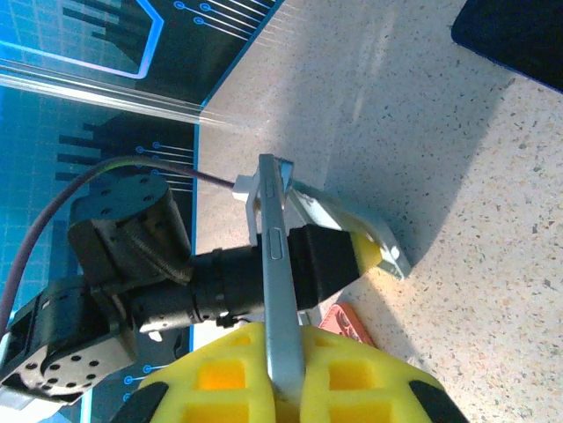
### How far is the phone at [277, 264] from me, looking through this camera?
9.6 centimetres

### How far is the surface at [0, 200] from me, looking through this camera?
70.6 centimetres

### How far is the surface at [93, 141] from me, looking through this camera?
80.6 centimetres

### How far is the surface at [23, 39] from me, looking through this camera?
65.6 centimetres

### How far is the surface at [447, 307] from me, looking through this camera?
25.1 centimetres

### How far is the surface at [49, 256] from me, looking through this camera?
73.3 centimetres

